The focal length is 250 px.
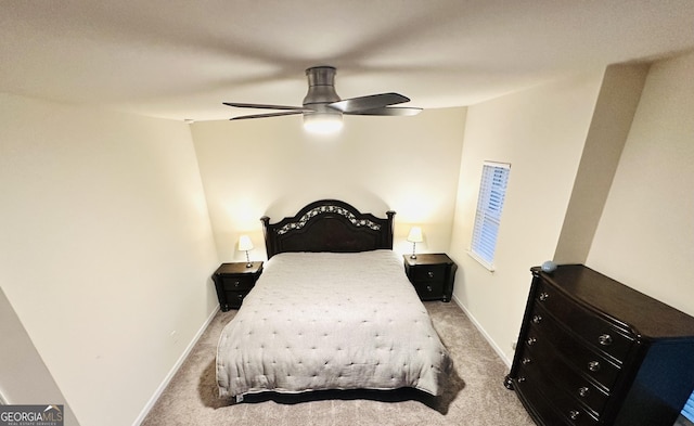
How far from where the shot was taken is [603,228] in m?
1.77

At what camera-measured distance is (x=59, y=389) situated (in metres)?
1.42

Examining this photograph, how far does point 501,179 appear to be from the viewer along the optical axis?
8.34ft

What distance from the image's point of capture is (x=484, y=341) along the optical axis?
273 cm

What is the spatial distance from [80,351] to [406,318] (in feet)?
7.20

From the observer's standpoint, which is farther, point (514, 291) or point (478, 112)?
point (478, 112)

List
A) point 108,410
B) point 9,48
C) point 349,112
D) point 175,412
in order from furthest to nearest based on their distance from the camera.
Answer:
point 175,412 → point 108,410 → point 349,112 → point 9,48

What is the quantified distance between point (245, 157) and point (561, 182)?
3.13 m

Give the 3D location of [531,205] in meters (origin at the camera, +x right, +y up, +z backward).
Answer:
(1.52, 0.06, -2.08)

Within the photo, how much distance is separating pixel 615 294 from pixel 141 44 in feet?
8.75

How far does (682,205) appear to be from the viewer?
1.38m

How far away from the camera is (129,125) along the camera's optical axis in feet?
6.76

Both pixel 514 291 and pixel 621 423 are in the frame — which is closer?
pixel 621 423

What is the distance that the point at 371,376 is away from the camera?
1984 mm

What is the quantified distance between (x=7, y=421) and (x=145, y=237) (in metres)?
1.22

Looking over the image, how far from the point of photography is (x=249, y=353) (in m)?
1.98

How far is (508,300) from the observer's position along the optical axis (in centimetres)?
239

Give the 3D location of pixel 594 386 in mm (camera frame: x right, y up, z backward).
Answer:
(1451, -1016, -1484)

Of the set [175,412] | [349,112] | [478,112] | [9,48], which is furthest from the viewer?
[478,112]

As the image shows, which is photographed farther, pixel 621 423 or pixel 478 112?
pixel 478 112

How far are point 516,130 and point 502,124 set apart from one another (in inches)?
9.0

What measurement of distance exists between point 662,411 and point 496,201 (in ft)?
5.73

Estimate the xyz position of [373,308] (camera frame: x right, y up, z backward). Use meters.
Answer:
(0.23, -0.82, -2.18)
